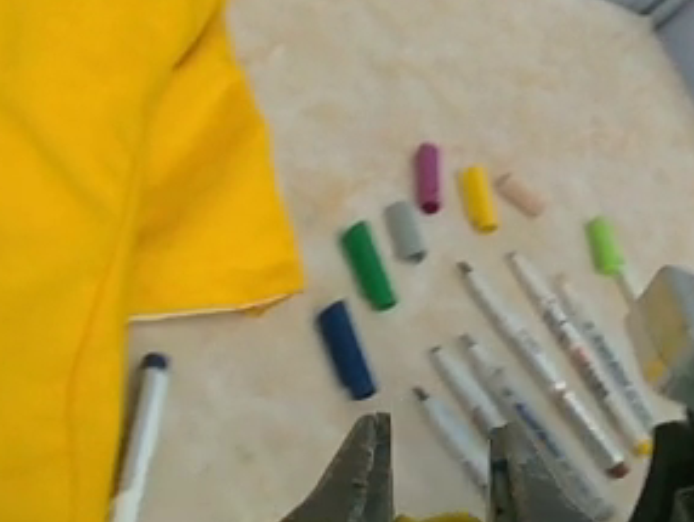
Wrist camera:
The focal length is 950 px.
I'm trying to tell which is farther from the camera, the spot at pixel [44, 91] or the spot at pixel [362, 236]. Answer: The spot at pixel [362, 236]
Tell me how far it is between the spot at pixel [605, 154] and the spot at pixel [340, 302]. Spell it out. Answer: Thirty-five centimetres
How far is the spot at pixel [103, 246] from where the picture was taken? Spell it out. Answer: Thirty-one centimetres
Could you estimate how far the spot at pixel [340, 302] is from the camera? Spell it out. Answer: Thirty-nine centimetres
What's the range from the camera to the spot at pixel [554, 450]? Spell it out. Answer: Forty-four centimetres
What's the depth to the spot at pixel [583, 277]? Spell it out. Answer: Fifty-six centimetres
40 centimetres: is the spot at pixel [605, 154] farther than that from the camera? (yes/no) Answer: Yes
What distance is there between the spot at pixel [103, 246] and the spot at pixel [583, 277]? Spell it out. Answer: Thirty-three centimetres
